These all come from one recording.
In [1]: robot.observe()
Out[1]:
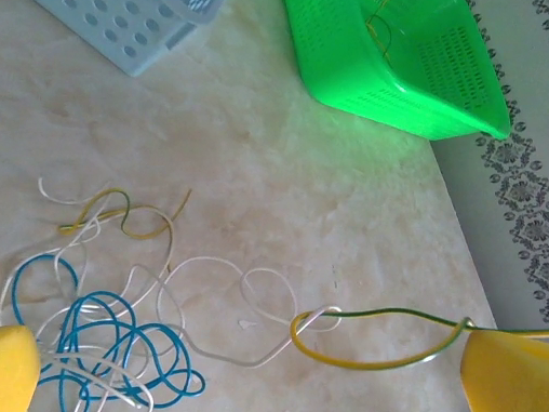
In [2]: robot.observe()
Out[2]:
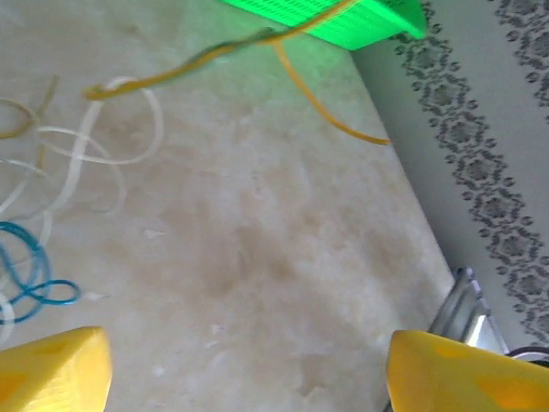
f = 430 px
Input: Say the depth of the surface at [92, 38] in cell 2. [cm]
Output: Roughly 26.7 cm from the viewpoint.
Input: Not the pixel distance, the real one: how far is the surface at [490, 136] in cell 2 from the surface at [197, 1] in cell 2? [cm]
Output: ~44.7 cm
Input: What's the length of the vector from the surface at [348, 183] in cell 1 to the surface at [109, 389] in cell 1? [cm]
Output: ~31.1 cm
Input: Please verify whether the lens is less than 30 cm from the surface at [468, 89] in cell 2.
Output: no
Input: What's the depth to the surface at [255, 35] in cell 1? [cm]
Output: 41.1 cm or so.
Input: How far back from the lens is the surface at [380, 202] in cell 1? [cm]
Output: 48.6 cm.
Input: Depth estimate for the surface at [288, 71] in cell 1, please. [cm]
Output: 43.3 cm.
